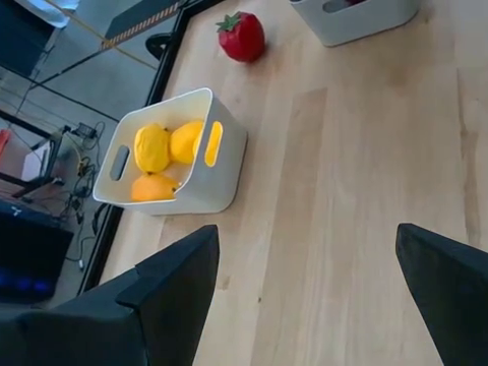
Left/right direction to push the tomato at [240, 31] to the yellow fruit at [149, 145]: left.
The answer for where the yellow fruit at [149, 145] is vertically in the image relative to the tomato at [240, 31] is down.
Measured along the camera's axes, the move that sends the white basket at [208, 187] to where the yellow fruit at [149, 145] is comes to 9.0 centimeters to the left, 5.5 centimeters up and 5.8 centimeters forward.
